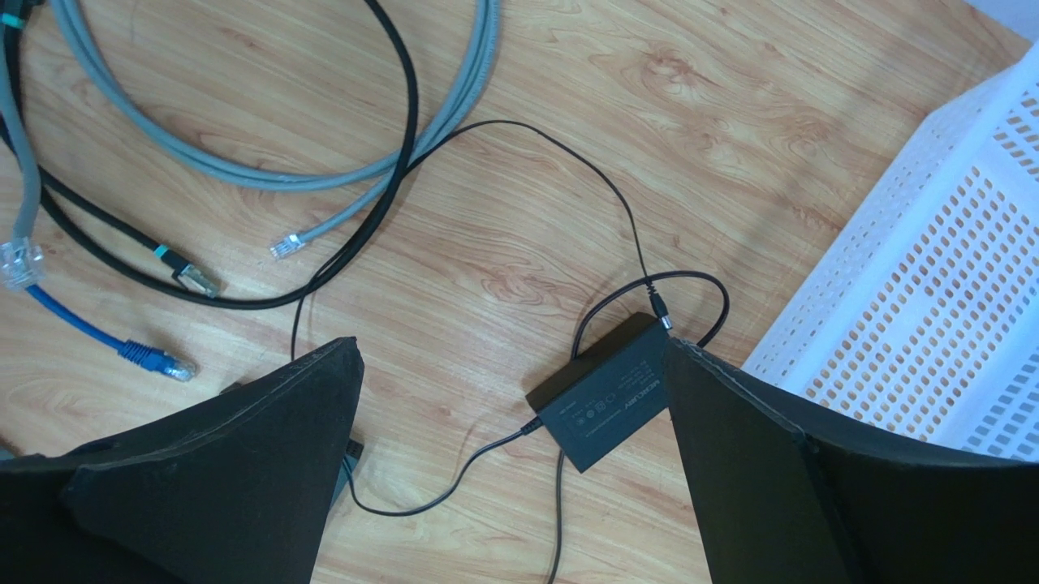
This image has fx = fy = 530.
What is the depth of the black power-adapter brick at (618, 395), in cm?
35.5
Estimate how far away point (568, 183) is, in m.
0.37
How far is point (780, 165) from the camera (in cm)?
39.4
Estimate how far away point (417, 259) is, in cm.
36.5
